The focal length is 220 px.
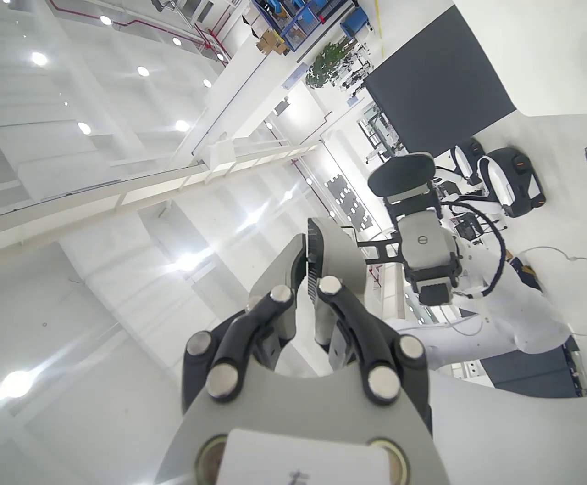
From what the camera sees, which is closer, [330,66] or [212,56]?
[330,66]

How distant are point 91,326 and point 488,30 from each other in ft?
13.01

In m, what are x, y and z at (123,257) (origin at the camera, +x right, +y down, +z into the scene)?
(-2.604, 0.321, 2.920)

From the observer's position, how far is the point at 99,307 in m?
2.57

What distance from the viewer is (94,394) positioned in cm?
222.8

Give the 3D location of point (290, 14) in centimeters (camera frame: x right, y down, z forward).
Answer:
(-28.8, -372.9, 347.5)

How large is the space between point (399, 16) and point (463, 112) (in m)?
2.77

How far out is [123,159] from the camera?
354.4cm

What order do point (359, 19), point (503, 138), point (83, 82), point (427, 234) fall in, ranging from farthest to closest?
1. point (359, 19)
2. point (83, 82)
3. point (503, 138)
4. point (427, 234)

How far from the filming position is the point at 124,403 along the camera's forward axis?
2404 millimetres

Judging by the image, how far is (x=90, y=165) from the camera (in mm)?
2872

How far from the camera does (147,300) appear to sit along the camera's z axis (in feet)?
9.76

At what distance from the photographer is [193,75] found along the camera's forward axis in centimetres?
508.6

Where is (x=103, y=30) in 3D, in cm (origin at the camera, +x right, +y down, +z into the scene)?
(-421.2, -418.8, 378.4)

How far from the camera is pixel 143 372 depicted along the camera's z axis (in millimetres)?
2672

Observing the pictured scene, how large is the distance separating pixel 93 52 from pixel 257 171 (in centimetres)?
404.6

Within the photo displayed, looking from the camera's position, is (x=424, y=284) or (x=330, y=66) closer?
(x=424, y=284)

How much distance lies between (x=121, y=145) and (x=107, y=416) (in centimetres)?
394.5

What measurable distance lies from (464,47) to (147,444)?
15.933 feet

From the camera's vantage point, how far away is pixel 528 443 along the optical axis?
25.1cm

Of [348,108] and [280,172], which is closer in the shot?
[348,108]

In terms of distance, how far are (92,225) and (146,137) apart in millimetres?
2145

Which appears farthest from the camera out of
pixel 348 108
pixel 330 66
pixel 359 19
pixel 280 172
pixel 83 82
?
pixel 280 172
